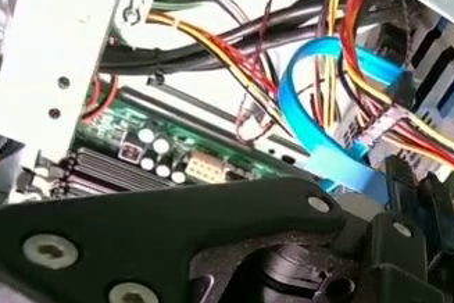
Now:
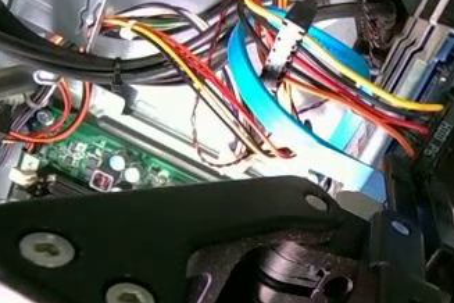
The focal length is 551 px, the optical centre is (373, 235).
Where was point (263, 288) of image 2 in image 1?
on the gripper
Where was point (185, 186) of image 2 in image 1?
on the gripper
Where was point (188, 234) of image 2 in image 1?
on the gripper
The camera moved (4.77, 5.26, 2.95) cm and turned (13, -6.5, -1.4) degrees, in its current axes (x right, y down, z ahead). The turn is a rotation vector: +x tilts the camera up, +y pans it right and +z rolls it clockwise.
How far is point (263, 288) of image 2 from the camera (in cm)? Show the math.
Match in image 1: it moves with the camera, so can't triangulate
Depth by eye ≈ 11.1 cm
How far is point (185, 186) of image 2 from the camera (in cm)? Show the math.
Match in image 1: it moves with the camera, so can't triangulate
Depth by eye ≈ 9.6 cm
